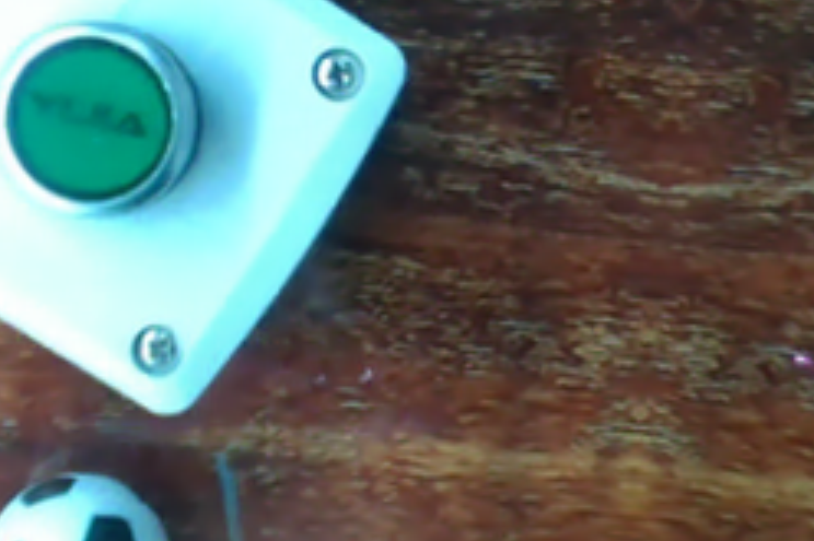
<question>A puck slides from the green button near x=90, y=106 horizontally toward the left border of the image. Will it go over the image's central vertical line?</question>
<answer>No</answer>
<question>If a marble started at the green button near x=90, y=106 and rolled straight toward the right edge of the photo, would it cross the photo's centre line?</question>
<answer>Yes</answer>
